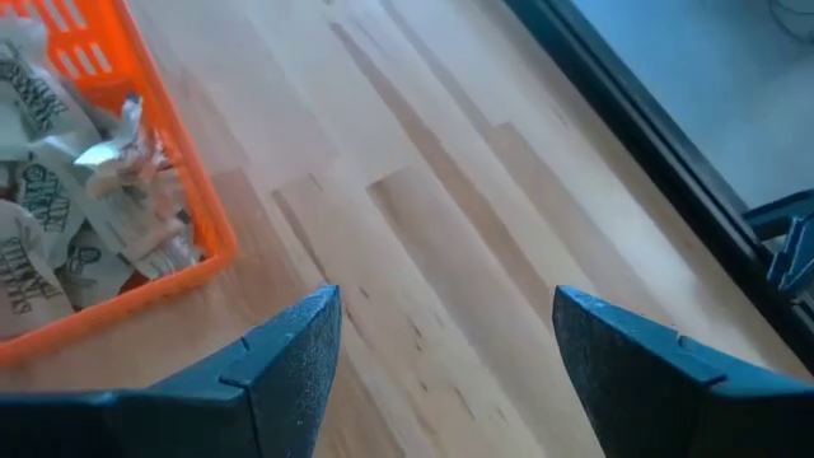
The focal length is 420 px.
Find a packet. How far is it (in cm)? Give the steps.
Position in the image: (94, 274)
Edges: (68, 296), (108, 251)
Size in the image = sqrt((108 - 68)^2 + (296 - 251)^2) = 60 px
True size: about 2.5 cm
Distance from the camera = focal length * true size / size in the image = 420 * 2.5 / 60 = 17.5 cm
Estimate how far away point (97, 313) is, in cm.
13.6
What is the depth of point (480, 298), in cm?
23.2
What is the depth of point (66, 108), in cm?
18.1
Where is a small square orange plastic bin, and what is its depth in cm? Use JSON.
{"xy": [97, 50], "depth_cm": 20.1}
